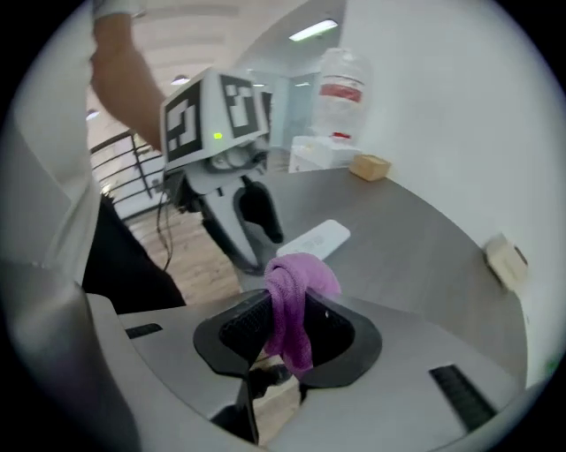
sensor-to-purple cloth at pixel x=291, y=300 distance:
10 cm
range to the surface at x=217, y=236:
12 cm
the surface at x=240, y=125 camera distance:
9 cm
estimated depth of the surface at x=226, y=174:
12 cm
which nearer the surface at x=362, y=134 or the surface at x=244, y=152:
the surface at x=244, y=152
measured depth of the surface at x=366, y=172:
48 cm
